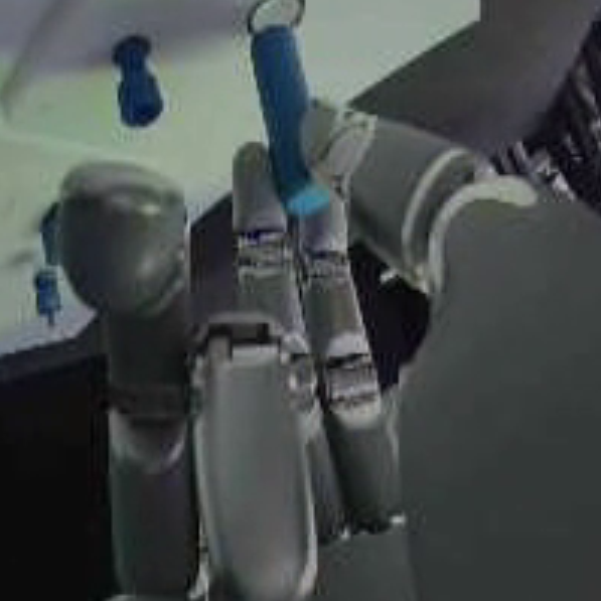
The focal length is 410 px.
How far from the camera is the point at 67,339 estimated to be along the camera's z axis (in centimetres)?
37.3

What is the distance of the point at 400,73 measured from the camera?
229 millimetres

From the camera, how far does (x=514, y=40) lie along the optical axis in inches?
9.46

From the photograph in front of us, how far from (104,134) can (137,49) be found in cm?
4.6

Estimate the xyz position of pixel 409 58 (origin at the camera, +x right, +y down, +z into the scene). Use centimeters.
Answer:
(5.9, -11.4, 21.6)

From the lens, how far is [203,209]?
0.281 m

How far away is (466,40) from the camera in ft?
0.721

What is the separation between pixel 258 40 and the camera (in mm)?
135

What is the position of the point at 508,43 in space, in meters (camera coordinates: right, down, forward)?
(0.141, -0.150, 0.242)

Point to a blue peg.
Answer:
(282,104)

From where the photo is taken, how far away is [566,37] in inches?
10.29

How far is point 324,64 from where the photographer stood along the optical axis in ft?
0.603
